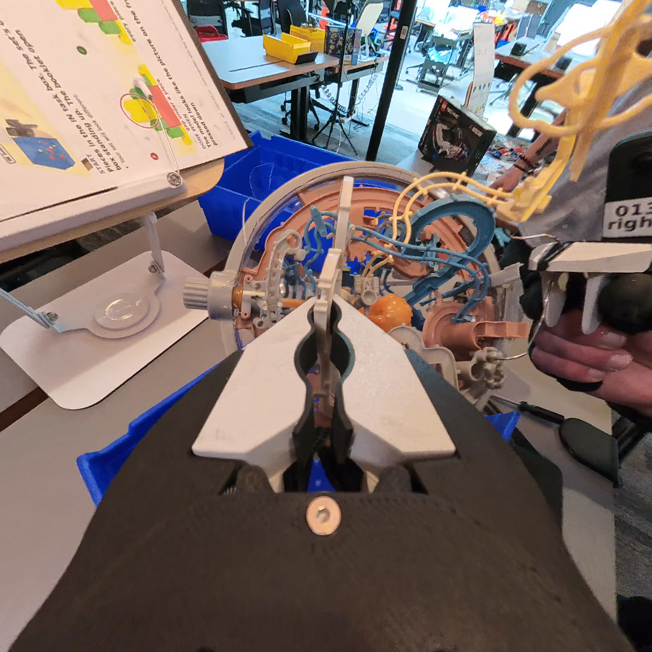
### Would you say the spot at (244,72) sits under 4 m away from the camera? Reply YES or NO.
YES

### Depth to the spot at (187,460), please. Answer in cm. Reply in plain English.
From the viewpoint of this photo, the spot at (187,460) is 6.2 cm away.

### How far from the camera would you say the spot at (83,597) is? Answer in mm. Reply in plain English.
Relative to the camera, the spot at (83,597) sits at a depth of 43 mm.

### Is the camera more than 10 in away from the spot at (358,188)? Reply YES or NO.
NO

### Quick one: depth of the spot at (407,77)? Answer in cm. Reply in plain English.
From the viewpoint of this photo, the spot at (407,77) is 491.4 cm away.

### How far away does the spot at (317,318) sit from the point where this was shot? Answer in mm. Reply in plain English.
Along the camera's viewing axis, the spot at (317,318) is 117 mm out.

